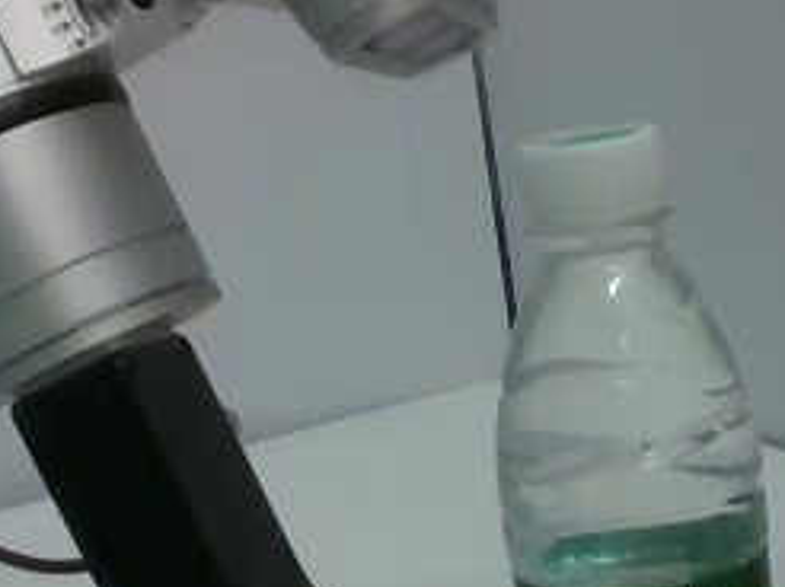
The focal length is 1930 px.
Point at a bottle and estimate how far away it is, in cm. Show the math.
Pixel: (627, 438)
Opposite edges: (510, 529), (764, 507)
Span in the image = sqrt((764 - 510)**2 + (529 - 507)**2) = 255 px
Physical span ~ 5.6 cm
Distance = focal length * physical span / span in the image = 1930 * 5.6 / 255 = 42.4 cm
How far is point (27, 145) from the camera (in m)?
0.34
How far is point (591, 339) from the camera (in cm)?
41.0
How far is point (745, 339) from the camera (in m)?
0.78
